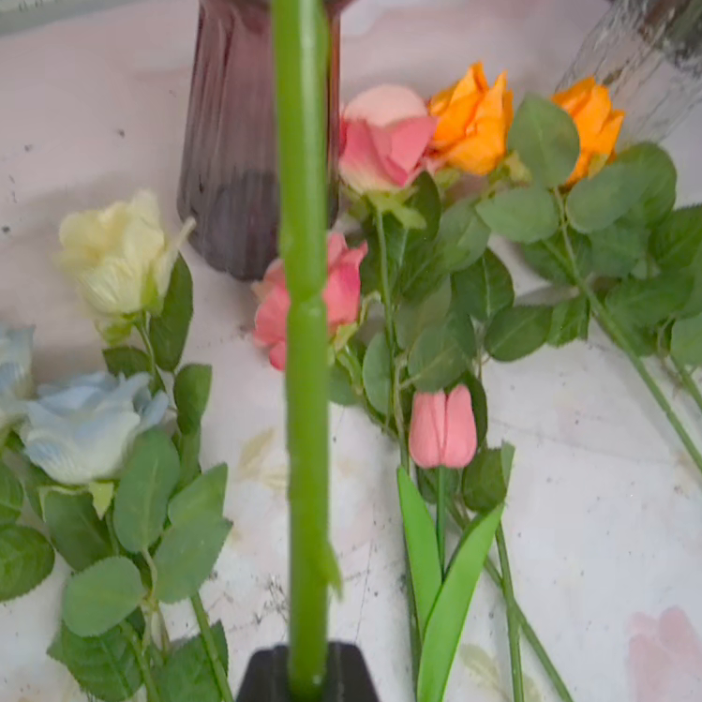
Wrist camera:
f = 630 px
Jaw opening for the orange rose at pixel [474, 112]? In inches, please. A rough figure will do. -> About 2 inches
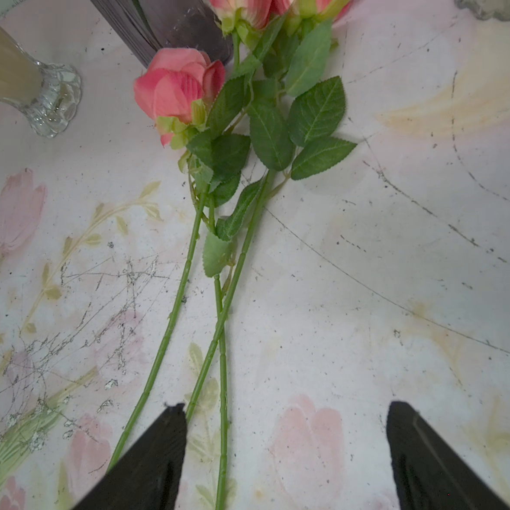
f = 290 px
Jaw opening for the big pink rose at pixel [182, 78]? In inches, please. A rough figure will do. -> About 2 inches
